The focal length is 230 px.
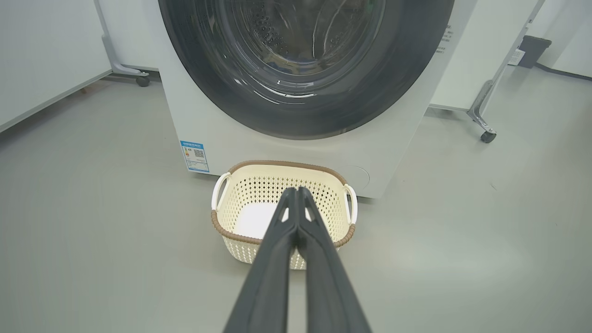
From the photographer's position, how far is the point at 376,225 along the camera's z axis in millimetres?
617

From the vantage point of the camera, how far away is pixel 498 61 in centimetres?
97.0

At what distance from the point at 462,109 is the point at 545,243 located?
719 mm

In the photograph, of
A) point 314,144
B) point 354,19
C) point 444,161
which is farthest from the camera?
point 444,161

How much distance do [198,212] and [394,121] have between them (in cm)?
53.9

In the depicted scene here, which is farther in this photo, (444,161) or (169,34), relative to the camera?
(444,161)

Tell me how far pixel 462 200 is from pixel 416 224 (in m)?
0.229

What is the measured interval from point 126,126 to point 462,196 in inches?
49.86

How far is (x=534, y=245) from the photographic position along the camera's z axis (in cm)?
60.9

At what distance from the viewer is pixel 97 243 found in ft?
1.696

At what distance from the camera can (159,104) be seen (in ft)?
3.488

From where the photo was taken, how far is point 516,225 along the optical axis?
66.1 centimetres

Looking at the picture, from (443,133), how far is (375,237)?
748 millimetres

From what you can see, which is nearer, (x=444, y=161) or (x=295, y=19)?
(x=295, y=19)

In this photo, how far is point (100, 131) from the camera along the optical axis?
854 millimetres

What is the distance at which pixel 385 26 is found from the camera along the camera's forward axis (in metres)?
0.385

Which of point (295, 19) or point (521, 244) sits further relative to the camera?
point (521, 244)

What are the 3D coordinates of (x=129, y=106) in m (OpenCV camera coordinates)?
(-0.771, -0.261, 1.023)

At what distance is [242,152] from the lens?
1.983 ft

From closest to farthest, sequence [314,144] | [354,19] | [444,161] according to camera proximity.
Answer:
[354,19], [314,144], [444,161]

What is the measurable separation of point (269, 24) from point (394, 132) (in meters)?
0.355

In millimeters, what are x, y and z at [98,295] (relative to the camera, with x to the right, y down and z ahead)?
(-398, 268, 435)

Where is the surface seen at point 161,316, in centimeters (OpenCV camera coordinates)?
(-25.6, 29.4, 41.9)
